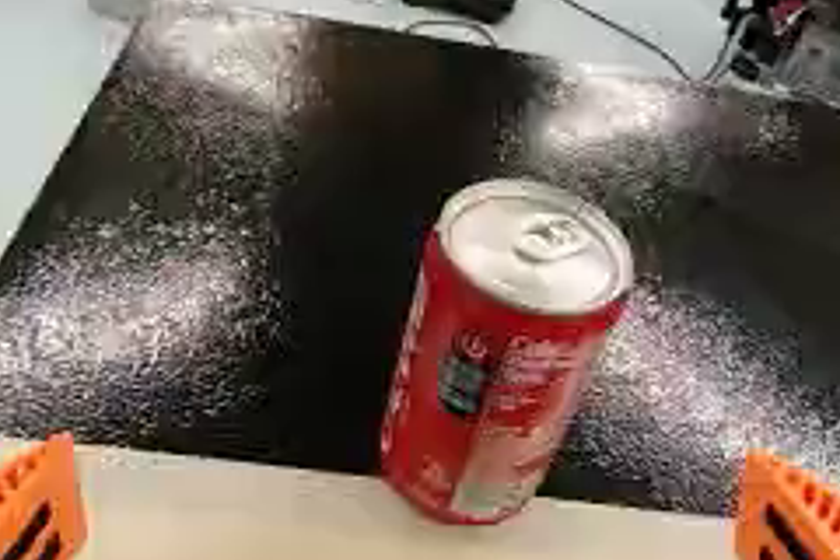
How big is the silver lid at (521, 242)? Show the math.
Physical size ≈ 5.4 cm
Edge pixels: (445, 214), (629, 283)
Size in the image = √((629 − 445)² + (283 − 214)²) = 197 px
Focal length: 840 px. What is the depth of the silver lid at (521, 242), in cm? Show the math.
Depth = focal length × physical size ÷ size in the image = 840 × 5.4 ÷ 197 = 23.0 cm
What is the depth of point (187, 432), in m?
0.297
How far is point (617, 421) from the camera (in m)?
0.334
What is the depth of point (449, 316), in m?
0.232
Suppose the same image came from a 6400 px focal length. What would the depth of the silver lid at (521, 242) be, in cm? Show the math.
Depth = focal length × physical size ÷ size in the image = 6400 × 5.4 ÷ 197 = 175.4 cm
